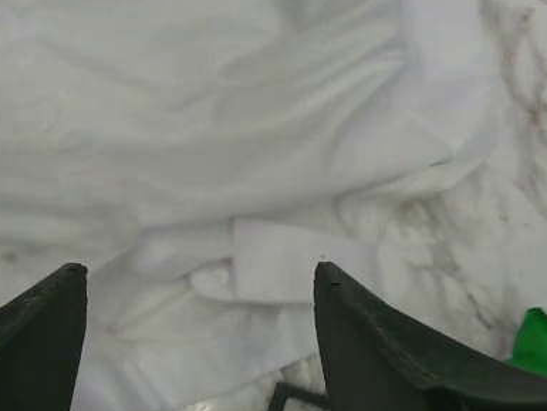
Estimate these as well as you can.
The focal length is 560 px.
How far should I advance the hand so its fingertips are level with the garment located at column 171, row 76? Report lengths in cm.
Answer:
21cm
The garment located at column 171, row 76 - right of the hand or not? Write 1 for yes and 0 for no.
Answer:
0
